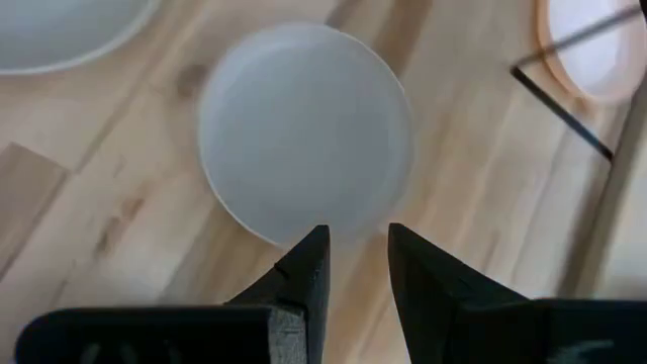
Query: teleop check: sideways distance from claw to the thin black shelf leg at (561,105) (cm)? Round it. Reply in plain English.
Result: 27 centimeters to the right.
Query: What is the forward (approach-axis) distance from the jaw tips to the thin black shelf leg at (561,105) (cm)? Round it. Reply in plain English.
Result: 31 centimeters from the fingertips.
